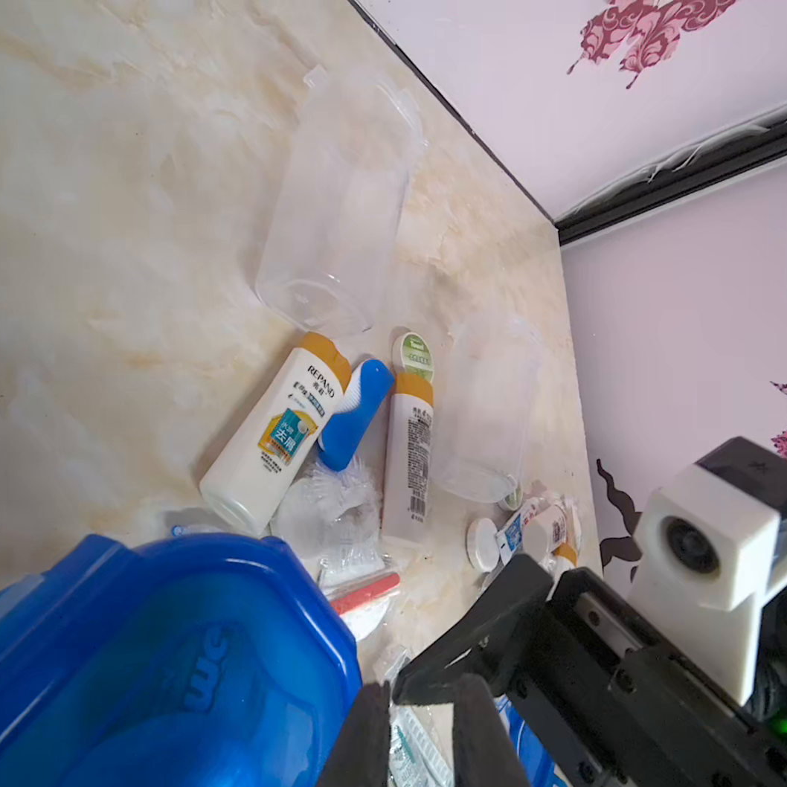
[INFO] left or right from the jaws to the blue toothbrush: left
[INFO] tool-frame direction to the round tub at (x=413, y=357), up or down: down
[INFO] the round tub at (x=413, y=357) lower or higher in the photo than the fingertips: higher
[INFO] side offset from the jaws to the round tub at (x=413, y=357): left by 0.3 centimeters
